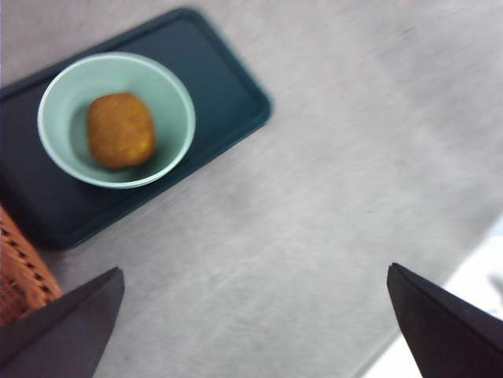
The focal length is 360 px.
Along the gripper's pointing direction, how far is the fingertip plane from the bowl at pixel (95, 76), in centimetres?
about 23.7 cm
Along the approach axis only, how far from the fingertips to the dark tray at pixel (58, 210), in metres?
about 0.187 m
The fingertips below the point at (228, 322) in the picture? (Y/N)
N
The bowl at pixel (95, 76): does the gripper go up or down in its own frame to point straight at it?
up
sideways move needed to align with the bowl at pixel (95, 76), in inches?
left: 5.9 in
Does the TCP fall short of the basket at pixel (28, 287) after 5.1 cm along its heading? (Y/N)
Y
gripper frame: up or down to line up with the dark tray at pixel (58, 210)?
down
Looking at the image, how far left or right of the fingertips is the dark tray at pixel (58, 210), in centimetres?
left: 17.8 cm
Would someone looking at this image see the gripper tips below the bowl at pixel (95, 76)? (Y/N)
Y
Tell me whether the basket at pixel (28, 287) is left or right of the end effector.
left
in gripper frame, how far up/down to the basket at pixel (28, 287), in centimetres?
down: 8.5 cm
